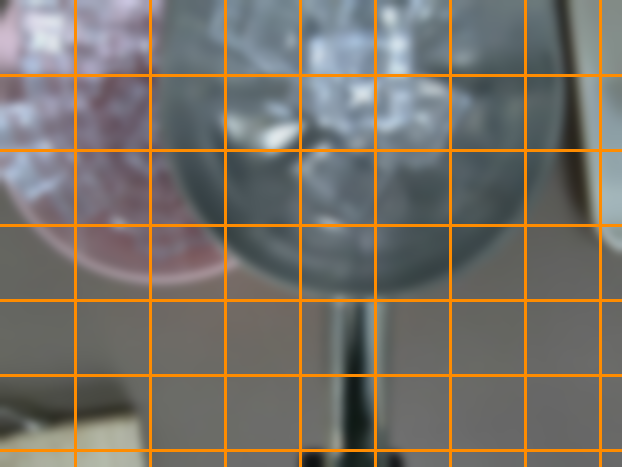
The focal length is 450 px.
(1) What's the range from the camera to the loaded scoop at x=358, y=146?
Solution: 12.6 cm
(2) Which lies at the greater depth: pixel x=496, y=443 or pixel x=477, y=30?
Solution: pixel x=496, y=443
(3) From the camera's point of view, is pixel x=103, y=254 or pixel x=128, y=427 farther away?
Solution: pixel x=128, y=427
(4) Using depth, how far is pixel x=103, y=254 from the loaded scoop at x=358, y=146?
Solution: 18.4 cm
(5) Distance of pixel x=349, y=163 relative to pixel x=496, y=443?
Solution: 29.4 cm
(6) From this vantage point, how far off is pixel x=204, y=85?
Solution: 12.3 cm
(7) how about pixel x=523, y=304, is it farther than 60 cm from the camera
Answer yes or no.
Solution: no
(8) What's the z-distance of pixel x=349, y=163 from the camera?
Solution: 12.4 cm
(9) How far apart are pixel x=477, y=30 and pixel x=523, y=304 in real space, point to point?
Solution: 26.0 cm
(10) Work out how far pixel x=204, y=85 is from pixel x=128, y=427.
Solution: 27.8 cm
